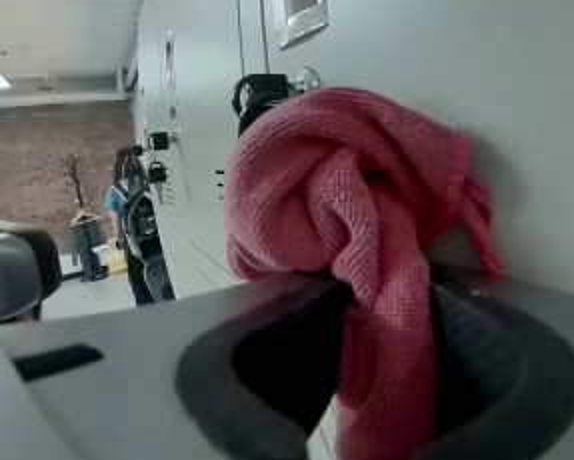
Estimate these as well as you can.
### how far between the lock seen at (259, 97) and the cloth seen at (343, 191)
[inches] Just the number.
2.3

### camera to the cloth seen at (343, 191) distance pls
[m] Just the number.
0.091

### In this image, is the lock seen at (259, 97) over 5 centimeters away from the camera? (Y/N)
Y

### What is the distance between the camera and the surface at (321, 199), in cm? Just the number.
9.5

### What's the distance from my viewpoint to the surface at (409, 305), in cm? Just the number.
8.8

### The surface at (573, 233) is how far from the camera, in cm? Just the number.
6.0

